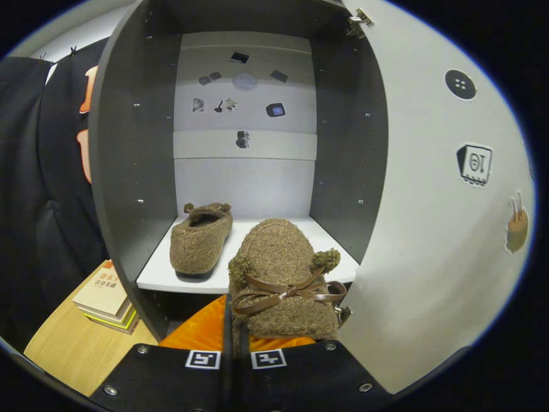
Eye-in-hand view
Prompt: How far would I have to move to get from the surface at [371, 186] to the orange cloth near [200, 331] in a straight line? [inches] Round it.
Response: about 11 inches

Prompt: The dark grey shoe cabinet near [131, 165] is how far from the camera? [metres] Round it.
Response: about 0.21 metres

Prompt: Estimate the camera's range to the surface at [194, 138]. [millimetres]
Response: about 409 millimetres

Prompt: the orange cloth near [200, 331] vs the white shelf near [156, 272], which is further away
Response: the white shelf

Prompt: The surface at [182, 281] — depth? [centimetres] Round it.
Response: about 22 centimetres

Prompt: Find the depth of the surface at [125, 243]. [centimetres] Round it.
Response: about 20 centimetres

